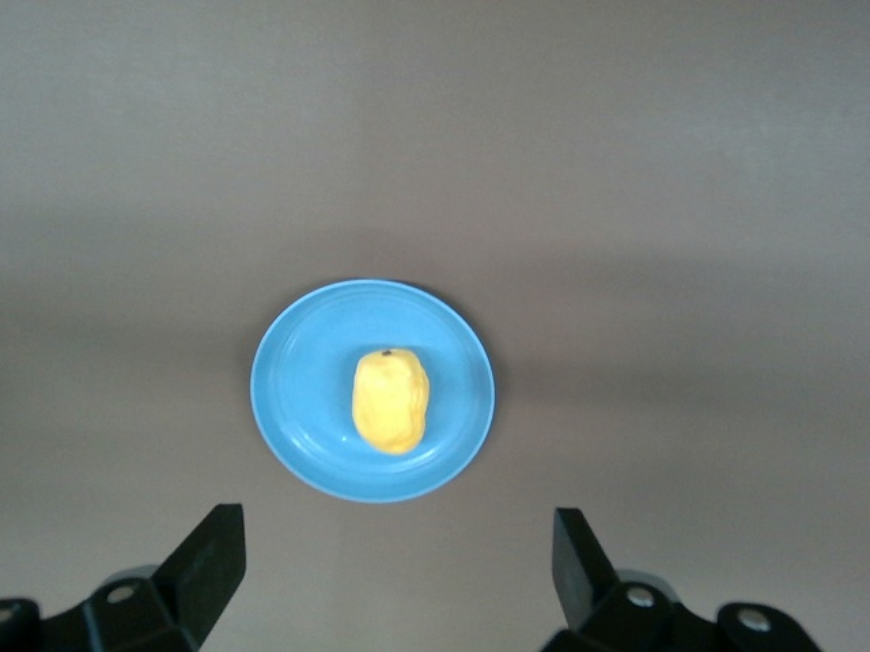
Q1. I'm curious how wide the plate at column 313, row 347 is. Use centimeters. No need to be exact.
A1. 20 cm

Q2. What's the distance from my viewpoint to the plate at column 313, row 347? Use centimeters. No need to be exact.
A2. 43 cm

